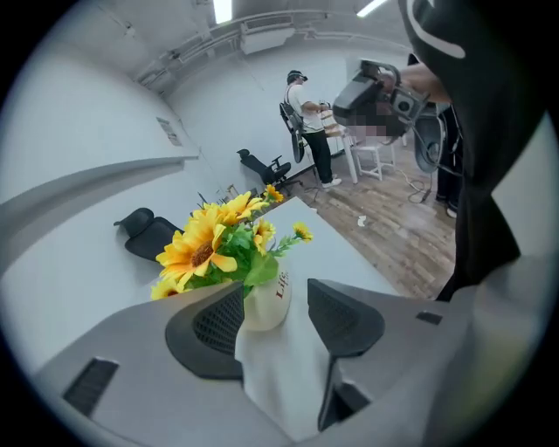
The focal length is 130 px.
Straight-line distance, the spot at pixel (x=305, y=163) to the spot at pixel (x=241, y=185) (meters)? Answer in JSON. Answer: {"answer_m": 1.44}
Distance between the spot at pixel (x=332, y=161) and the spot at pixel (x=362, y=233) please
[meters] Answer in JSON. Answer: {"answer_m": 2.19}
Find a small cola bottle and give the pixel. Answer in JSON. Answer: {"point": null}
Point to a person, then give the depth in meters. Answer in JSON. Answer: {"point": [306, 126], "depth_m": 1.42}
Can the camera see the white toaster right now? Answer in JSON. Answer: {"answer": false}
